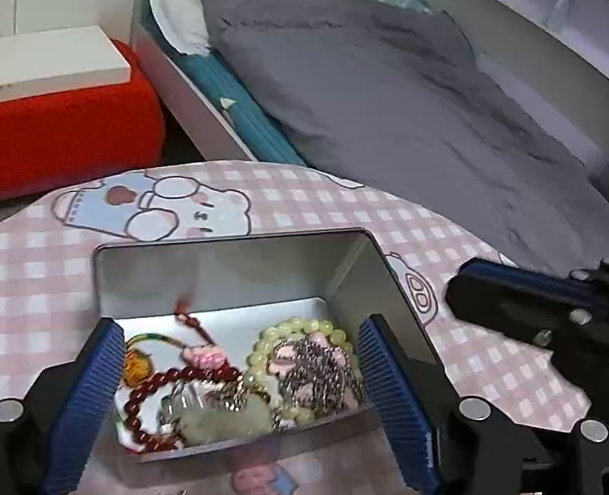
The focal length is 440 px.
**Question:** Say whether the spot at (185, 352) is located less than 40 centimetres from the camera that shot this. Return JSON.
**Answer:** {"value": true}

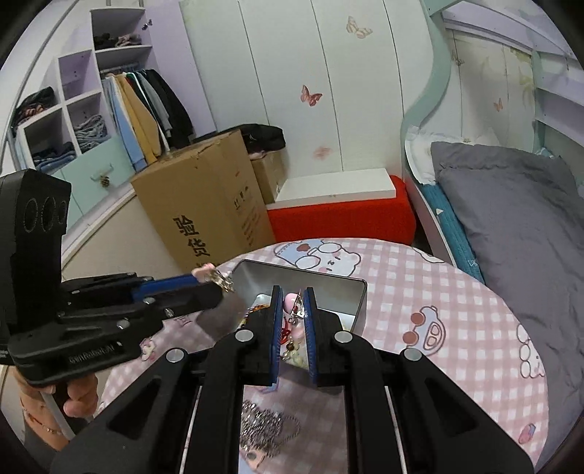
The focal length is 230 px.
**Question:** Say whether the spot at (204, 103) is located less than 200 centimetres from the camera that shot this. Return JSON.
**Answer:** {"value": true}

